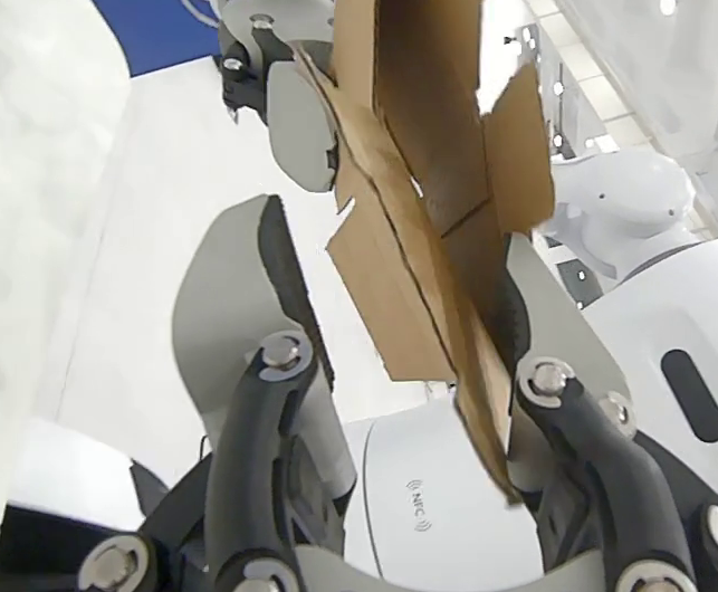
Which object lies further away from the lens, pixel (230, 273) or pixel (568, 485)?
pixel (230, 273)
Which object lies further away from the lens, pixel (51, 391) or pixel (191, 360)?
pixel (51, 391)
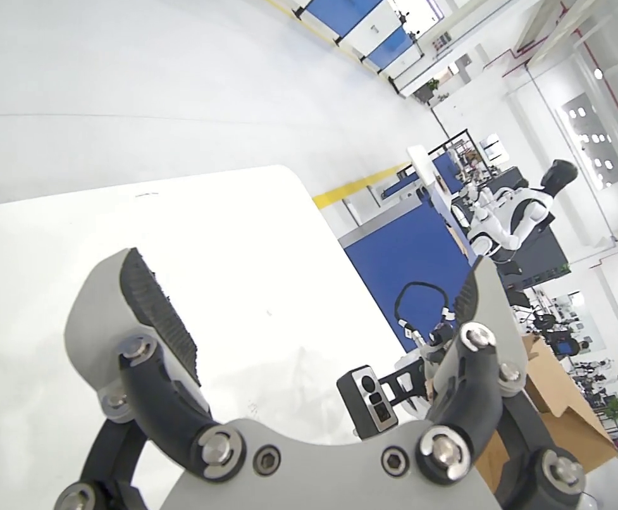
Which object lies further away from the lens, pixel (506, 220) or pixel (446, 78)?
pixel (446, 78)
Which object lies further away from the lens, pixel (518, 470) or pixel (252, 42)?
pixel (252, 42)
